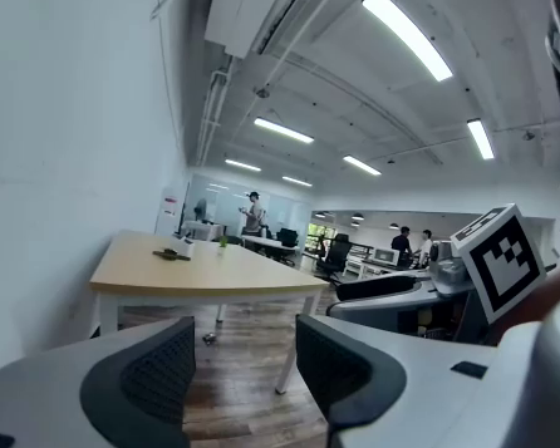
**Tell me which of pixel column 338, row 118 and the clip seen at column 172, row 256 sits nearer to the lens.**
The clip seen at column 172, row 256.

**Tell me which of pixel column 296, row 70 and pixel column 258, row 128 sits nearer to the lens.**
Pixel column 296, row 70.

**Tell me which of pixel column 382, row 303 and pixel column 373, row 178 sits nearer to the lens.**
Pixel column 382, row 303.

